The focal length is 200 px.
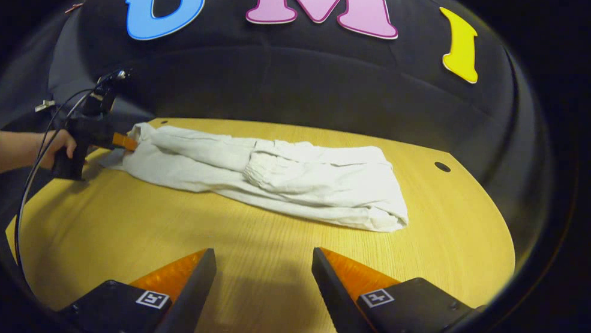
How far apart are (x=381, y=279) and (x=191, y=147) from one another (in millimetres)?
371

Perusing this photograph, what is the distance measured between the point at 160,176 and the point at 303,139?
0.349m

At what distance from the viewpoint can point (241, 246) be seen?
20.2cm

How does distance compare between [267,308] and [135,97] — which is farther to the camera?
[135,97]

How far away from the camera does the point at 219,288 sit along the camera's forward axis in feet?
0.492

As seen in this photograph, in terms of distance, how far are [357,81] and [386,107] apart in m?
0.117

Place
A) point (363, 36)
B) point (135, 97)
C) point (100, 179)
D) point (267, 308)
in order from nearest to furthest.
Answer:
point (267, 308) → point (100, 179) → point (363, 36) → point (135, 97)

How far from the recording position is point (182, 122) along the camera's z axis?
0.524 metres

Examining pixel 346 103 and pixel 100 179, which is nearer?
pixel 100 179

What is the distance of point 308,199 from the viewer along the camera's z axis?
10.28 inches

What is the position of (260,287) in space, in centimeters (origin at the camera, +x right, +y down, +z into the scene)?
(-3.1, 14.1, 16.0)

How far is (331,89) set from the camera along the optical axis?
0.466 metres

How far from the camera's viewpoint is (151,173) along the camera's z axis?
280 mm

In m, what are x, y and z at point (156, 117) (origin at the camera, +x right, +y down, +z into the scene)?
(-0.497, -0.210, 0.544)

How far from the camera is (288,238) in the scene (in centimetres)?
22.3

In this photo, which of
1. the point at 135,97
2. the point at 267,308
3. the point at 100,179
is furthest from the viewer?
the point at 135,97

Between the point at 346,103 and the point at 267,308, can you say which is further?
the point at 346,103

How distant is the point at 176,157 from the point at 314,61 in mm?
409

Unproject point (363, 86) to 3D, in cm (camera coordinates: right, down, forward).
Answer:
(18.7, -23.7, 44.8)

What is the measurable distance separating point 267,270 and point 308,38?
0.520 m

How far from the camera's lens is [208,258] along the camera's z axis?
118 millimetres

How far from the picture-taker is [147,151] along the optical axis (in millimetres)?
319

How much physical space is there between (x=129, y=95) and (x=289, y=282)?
2.658 ft
